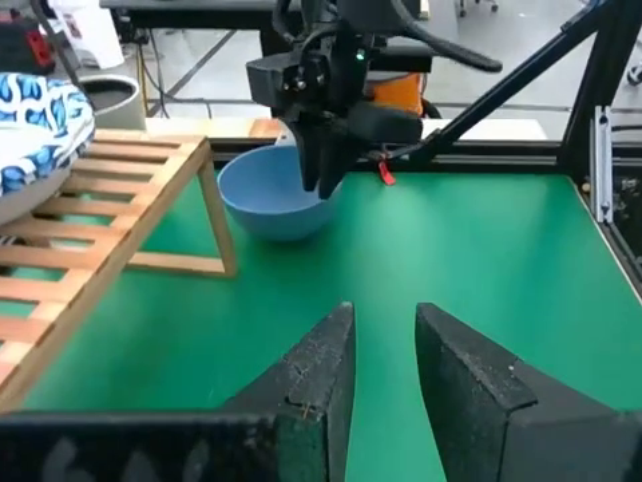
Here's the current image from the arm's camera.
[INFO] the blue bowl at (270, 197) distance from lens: 571 millimetres
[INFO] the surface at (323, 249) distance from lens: 523 millimetres
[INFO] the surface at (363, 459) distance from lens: 335 millimetres
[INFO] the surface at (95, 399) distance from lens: 391 millimetres
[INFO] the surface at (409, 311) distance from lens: 443 millimetres
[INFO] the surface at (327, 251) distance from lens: 521 millimetres
